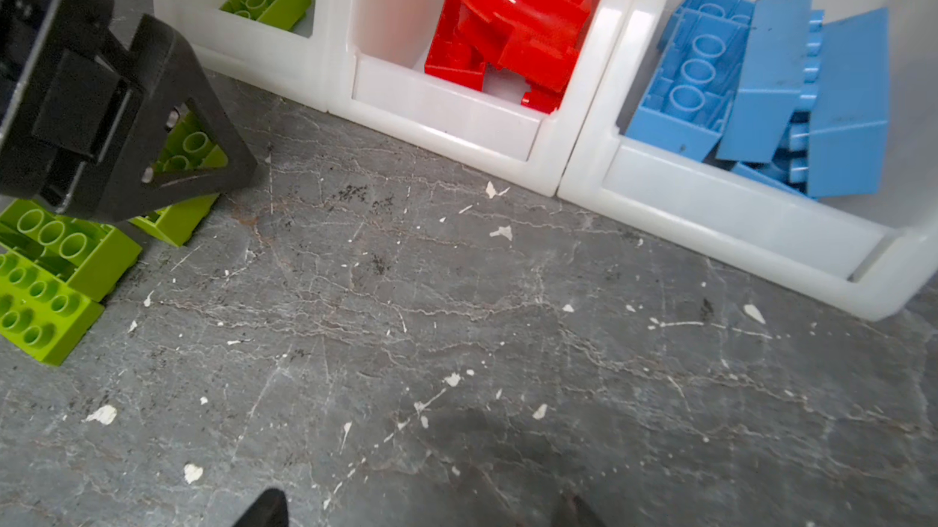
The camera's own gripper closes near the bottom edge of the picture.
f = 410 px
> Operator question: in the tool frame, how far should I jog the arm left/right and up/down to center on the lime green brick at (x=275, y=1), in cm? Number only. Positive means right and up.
-8.8, 11.7
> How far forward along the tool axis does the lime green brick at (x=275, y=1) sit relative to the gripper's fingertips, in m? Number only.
0.237
